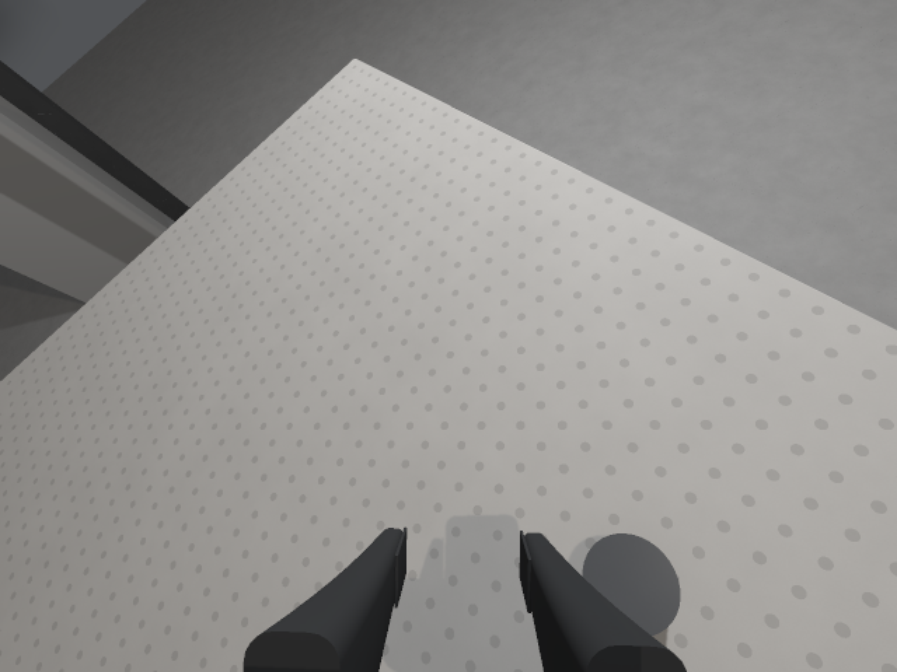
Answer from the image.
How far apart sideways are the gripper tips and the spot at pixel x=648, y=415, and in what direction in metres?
0.109 meters right

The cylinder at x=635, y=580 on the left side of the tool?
no

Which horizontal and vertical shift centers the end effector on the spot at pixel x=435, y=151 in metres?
0.028 meters left / 0.245 meters up

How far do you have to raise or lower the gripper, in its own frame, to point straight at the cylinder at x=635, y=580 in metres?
0.044 meters down

